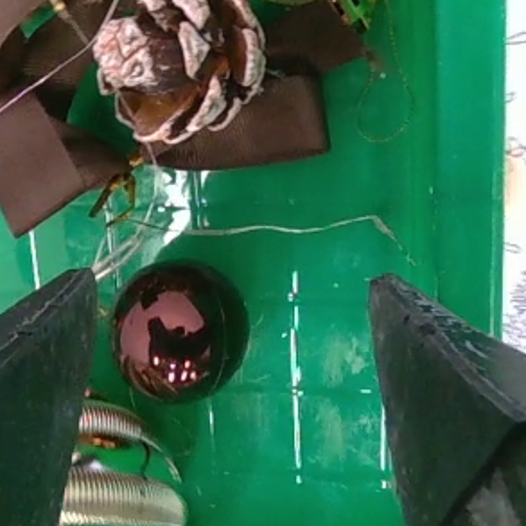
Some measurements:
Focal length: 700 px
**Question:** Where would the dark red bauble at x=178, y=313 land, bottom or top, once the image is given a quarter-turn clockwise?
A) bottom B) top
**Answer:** B

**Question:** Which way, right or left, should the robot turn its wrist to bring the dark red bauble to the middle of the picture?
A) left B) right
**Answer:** A

